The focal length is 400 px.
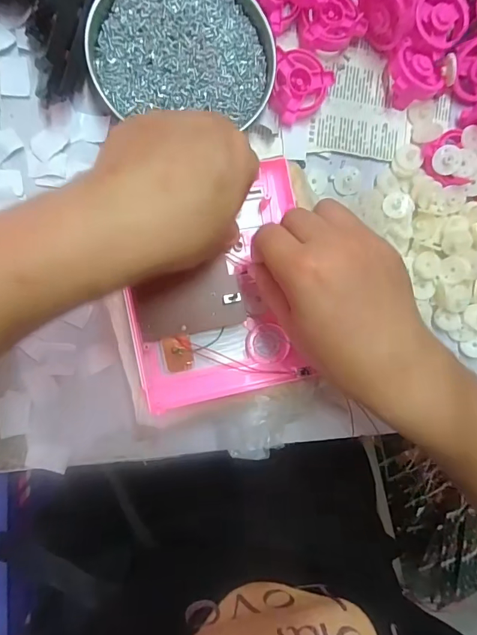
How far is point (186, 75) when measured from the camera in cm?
30.5

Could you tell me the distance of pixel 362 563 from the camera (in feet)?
1.245

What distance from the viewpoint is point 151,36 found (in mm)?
298

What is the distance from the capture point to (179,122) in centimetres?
20.7

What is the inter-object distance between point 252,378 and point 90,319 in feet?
0.441

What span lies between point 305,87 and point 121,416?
11.87 inches

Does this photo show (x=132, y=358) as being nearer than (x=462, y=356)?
Yes

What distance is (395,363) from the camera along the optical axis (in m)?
0.211

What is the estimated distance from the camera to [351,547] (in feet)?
1.277

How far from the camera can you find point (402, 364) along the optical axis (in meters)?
0.211

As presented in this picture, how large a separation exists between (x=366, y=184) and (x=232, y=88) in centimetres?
13.5

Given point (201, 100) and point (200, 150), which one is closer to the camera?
point (200, 150)

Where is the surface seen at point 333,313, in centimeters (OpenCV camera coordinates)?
(5.0, -0.2, 21.1)

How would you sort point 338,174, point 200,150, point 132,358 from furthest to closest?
1. point 338,174
2. point 132,358
3. point 200,150

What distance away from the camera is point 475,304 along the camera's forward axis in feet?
1.154

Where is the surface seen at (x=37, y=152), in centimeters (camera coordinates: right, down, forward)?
(-15.3, -12.6, 30.2)

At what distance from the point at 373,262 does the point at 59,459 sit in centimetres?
27.0

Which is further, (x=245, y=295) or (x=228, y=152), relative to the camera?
(x=245, y=295)

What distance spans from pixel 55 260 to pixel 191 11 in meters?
0.248

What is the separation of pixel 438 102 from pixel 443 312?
0.187 m

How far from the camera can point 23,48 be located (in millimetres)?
298

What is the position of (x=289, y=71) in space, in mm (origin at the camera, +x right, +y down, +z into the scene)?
(41, -196, 317)

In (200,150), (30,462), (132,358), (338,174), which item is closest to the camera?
(200,150)
